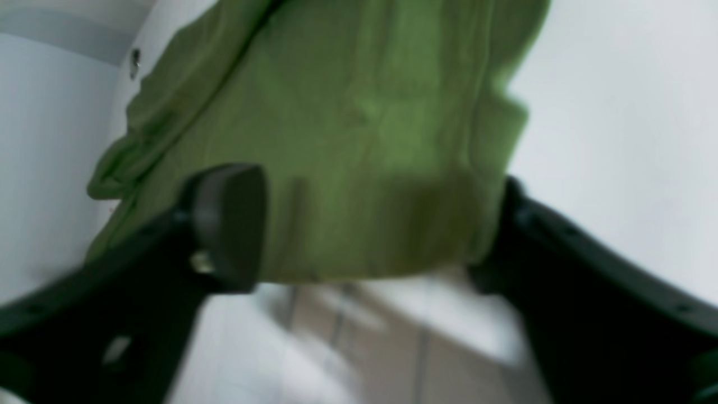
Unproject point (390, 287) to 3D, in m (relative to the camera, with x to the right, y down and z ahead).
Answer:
(0.013, 0.036, 0.130)

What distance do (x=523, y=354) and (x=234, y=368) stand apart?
0.706ft

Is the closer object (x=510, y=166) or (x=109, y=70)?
(x=510, y=166)

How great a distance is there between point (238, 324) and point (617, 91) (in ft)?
0.85

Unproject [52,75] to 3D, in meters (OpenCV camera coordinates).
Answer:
(-0.794, -0.328, 0.780)

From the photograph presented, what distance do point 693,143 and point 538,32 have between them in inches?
2.35

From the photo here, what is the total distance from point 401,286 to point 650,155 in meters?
0.09

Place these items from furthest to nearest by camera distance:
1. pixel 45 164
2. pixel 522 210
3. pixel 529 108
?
pixel 45 164
pixel 529 108
pixel 522 210

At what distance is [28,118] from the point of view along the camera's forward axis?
0.75 meters

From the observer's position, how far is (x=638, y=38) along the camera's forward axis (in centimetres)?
9.4

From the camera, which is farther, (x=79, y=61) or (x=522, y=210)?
(x=79, y=61)

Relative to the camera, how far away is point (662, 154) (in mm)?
88

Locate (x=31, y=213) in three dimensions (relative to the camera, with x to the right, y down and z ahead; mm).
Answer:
(-816, 27, 750)

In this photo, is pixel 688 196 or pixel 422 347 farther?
pixel 422 347

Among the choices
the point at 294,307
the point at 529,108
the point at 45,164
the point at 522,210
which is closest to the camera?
the point at 522,210

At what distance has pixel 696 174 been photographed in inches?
3.27

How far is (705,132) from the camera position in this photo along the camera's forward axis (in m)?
0.08

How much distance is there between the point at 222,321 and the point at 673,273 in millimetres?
274

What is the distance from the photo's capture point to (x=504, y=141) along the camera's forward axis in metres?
0.10

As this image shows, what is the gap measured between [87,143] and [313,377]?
995mm

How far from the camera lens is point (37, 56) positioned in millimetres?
763

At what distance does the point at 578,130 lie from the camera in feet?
0.33

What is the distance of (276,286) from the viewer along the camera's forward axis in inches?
8.16
